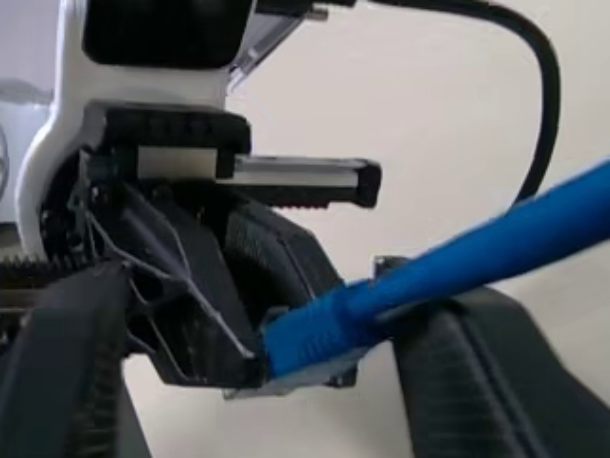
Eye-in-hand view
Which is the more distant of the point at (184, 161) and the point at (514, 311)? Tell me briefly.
Probably the point at (184, 161).
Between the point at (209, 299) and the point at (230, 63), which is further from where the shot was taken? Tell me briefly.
The point at (230, 63) is farther.
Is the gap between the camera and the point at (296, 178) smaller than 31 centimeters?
yes
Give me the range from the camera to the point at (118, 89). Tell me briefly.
Maybe 17.3 centimeters.
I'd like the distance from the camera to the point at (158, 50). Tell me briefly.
Close to 16.9 centimeters.
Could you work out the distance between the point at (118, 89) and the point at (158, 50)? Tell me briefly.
Somewhere around 1.4 centimeters.
